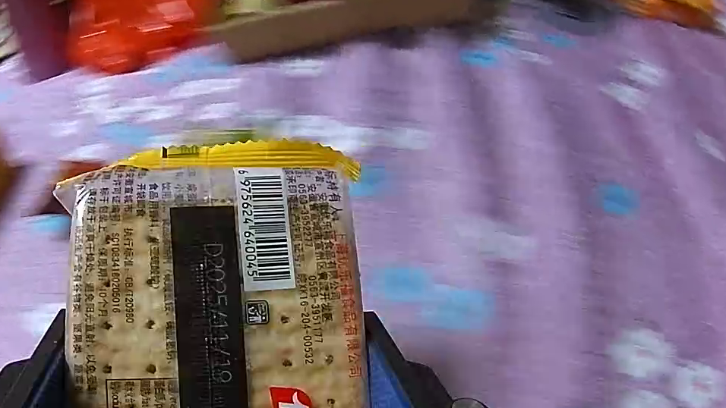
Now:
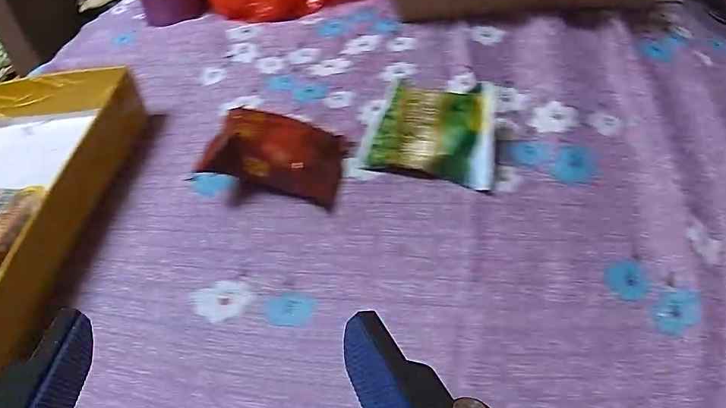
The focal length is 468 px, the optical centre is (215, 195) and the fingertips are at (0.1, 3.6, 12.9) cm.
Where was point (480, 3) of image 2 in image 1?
[298, 38]
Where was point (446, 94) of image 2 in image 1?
[245, 130]
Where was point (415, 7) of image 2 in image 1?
[242, 49]
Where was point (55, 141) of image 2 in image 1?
out of view
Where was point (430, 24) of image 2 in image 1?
[260, 62]
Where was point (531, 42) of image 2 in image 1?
[348, 68]
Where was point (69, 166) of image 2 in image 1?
out of view
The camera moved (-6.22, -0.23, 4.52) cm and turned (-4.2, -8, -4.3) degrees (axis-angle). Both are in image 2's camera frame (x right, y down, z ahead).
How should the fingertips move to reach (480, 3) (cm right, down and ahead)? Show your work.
Match in image 1: (298, 38)
Lens distortion: too large to triangulate
Estimated depth ≈ 25.3 cm
Right of the camera ≈ 17.5 cm
Down from the camera ≈ -12.7 cm
From the fingertips = (right, down, depth) - fingertips = (17.5, -12.7, 25.3) - (0.1, 3.6, 12.9) = (17.4, -16.3, 12.4) cm
Between the fingers? no
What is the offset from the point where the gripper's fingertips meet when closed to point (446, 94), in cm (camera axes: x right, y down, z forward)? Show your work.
Match in image 1: (245, 130)
Lens distortion: too large to triangulate
Estimated depth ≈ 19.8 cm
Right of the camera ≈ 10.9 cm
Down from the camera ≈ -4.8 cm
From the fingertips = (right, down, depth) - fingertips = (10.9, -4.8, 19.8) - (0.1, 3.6, 12.9) = (10.8, -8.4, 6.9) cm
Between the fingers? no
